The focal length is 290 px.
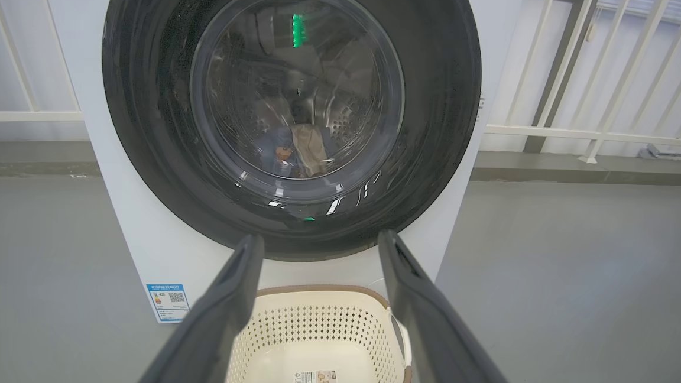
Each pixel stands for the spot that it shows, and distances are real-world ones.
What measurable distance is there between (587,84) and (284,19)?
139.7cm

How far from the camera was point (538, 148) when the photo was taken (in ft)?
4.352

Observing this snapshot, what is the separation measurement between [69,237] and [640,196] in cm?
211.6

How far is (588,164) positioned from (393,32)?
1419 millimetres

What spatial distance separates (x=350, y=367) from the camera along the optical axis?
0.516 m

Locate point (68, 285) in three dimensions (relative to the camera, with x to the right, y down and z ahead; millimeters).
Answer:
(-613, 212, 599)

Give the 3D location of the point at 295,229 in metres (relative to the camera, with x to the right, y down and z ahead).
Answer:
(-0.068, 0.058, 0.433)

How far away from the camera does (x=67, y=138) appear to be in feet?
3.196

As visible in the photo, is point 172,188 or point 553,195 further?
point 553,195

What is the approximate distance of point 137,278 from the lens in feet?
2.073

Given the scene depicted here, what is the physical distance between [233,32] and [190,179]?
0.646 feet

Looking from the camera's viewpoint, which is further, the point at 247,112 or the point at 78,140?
the point at 78,140

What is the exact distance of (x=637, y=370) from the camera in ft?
1.781

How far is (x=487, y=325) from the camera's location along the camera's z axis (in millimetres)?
615

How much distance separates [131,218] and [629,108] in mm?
1820

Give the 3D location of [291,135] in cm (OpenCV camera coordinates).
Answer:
(-7.3, -8.2, 42.0)

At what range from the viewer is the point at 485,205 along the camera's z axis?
3.575 ft

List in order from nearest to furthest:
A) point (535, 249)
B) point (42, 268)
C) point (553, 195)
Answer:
point (42, 268) < point (535, 249) < point (553, 195)

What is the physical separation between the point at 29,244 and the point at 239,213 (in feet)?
2.323

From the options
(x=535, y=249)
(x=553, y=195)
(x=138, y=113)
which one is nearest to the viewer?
(x=138, y=113)

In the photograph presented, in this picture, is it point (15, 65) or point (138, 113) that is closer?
point (138, 113)

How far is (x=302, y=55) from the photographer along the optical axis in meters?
0.363

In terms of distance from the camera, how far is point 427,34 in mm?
329
